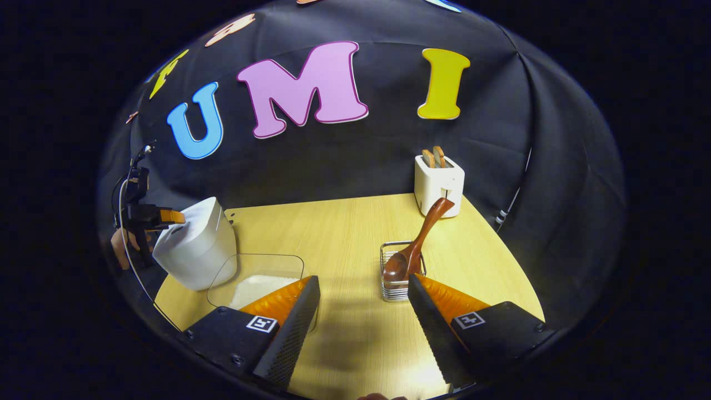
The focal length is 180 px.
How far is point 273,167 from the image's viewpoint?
55.2 centimetres

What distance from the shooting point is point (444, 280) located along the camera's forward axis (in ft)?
1.05

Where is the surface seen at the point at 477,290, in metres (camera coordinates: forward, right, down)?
(0.272, 0.258, 0.206)

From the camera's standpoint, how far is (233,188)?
0.59 metres

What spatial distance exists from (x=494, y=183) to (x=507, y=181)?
0.214 feet

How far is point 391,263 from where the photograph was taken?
1.008 feet

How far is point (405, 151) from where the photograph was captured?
0.56 metres

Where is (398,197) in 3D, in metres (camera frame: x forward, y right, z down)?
(0.657, 0.160, -0.034)

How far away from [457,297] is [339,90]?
0.52 meters

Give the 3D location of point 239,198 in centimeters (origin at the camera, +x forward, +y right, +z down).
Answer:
(63.8, -49.6, -3.3)

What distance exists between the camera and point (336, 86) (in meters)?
0.37

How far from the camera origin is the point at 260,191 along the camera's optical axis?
2.057ft

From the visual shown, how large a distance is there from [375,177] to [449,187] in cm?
26.6

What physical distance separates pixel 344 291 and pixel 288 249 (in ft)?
0.75

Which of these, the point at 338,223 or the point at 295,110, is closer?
the point at 295,110

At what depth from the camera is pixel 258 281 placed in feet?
1.18

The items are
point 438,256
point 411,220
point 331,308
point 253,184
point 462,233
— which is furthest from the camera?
point 253,184

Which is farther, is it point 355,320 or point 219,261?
point 219,261

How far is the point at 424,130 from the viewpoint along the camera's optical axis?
0.50 m

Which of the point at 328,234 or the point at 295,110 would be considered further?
the point at 328,234

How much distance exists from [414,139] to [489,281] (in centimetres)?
51.3

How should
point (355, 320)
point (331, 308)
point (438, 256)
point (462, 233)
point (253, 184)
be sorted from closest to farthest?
point (355, 320) → point (331, 308) → point (438, 256) → point (462, 233) → point (253, 184)

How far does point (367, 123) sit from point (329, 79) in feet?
0.61
